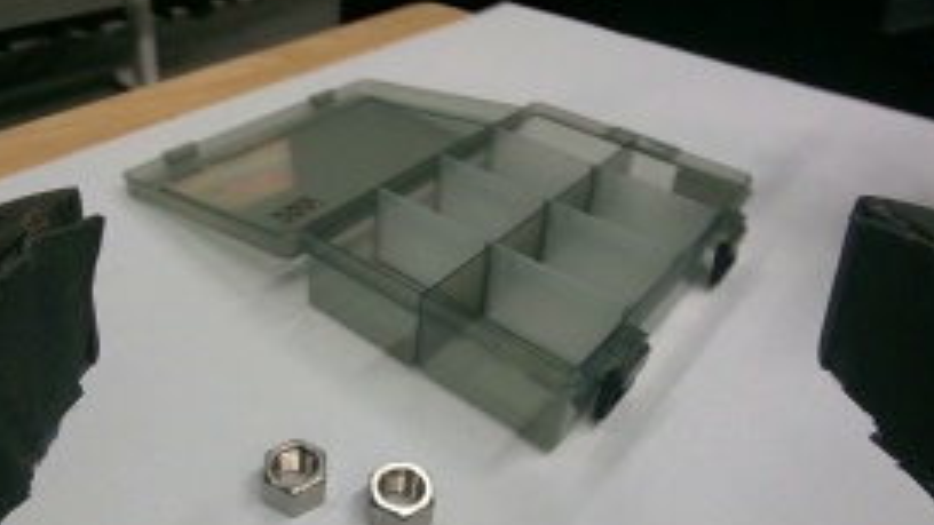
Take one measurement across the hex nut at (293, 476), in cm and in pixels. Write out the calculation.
Physical size ≈ 2.4 cm
Endpoints: (293, 440), (293, 516)
Size in pixels = 516 - 440 = 76 px
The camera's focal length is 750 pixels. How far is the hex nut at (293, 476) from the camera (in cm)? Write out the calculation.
Distance = focal length * physical size / size in pixels = 750 * 2.4 / 76 = 23.7 cm
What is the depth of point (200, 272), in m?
0.35
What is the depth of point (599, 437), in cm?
28.1
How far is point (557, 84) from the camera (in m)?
0.57
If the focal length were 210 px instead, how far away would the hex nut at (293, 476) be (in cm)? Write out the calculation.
Distance = focal length * physical size / size in pixels = 210 * 2.4 / 76 = 6.6 cm
